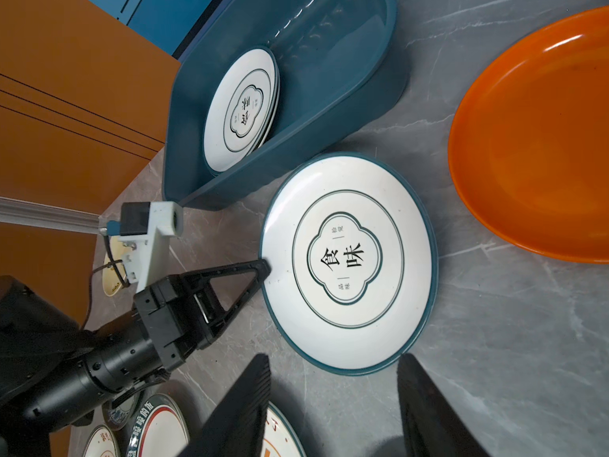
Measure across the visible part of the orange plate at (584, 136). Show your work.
True size ≈ 14.8 cm
Edges: (584, 12), (584, 261)
Apparent size = 261 − 12 = 249 px
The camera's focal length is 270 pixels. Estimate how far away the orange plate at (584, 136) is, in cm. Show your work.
Depth = focal length × true size / apparent size = 270 × 14.8 / 249 = 16.0 cm
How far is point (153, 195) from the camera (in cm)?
56.7
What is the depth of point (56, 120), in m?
0.50
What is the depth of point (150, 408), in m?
0.38
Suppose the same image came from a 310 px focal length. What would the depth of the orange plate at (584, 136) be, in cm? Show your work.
Depth = focal length × true size / apparent size = 310 × 14.8 / 249 = 18.4 cm
